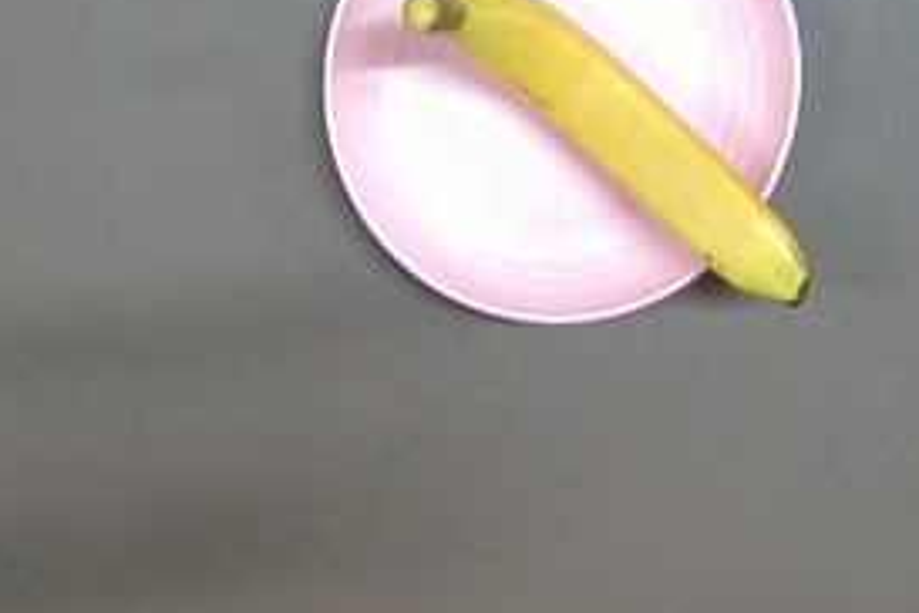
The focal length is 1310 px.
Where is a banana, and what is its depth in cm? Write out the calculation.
Pixel: (607, 133)
Edges: (593, 163), (650, 93)
Size in pixels = sqrt((650 - 593)^2 + (163 - 93)^2) = 90 px
Physical size: about 3.5 cm
Depth = focal length * physical size / size in pixels = 1310 * 3.5 / 90 = 50.9 cm
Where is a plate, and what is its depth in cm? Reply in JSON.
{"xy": [452, 176], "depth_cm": 56.2}
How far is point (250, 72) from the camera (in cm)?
56.5
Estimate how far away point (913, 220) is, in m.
0.569
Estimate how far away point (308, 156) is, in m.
0.572
